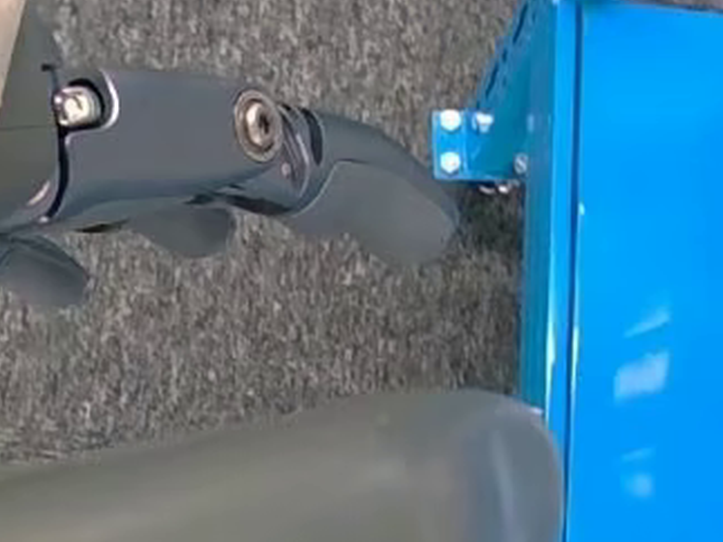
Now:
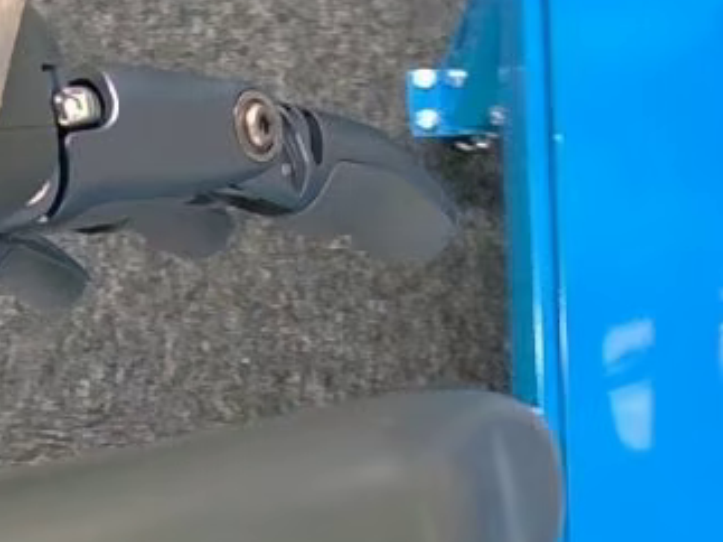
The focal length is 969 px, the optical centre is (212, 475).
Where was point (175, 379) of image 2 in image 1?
[179, 407]
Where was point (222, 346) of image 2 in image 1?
[228, 376]
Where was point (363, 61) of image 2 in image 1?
[389, 94]
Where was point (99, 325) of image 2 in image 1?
[105, 347]
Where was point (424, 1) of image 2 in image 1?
[455, 36]
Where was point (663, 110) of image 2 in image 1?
[690, 186]
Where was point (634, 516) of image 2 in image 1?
out of view
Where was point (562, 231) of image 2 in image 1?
[579, 305]
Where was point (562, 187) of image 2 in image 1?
[582, 259]
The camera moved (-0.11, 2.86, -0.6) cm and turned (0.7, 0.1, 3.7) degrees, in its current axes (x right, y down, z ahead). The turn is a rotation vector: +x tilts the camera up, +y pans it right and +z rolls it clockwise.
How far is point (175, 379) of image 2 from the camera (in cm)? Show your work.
In image 1: (179, 407)
Lens distortion: small
Without the rotation = (179, 407) rotated by (-0.7, -0.1, -3.7) degrees = (173, 421)
Parallax in y = 421 − 379 = 42 px
Pixels from centre = 421 − 475 = -54 px
Depth = (focal length × move down − pixels from centre × move ahead) ÷ parallax = (969 × 2.86 − (-54) × (-0.6)) ÷ 42 = (2771.34 − 32.4) ÷ 42 = 2738.94 ÷ 42 = 65.2 cm
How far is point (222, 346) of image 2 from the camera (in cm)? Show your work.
In image 1: (228, 376)
Lens distortion: small
Without the rotation = (228, 376) rotated by (-0.7, -0.1, -3.7) degrees = (220, 387)
Parallax in y = 387 − 346 = 41 px
Pixels from centre = 387 − 475 = -88 px
Depth = (focal length × move down − pixels from centre × move ahead) ÷ parallax = (969 × 2.86 − (-88) × (-0.6)) ÷ 41 = (2771.34 − 52.8) ÷ 41 = 2718.54 ÷ 41 = 66.3 cm
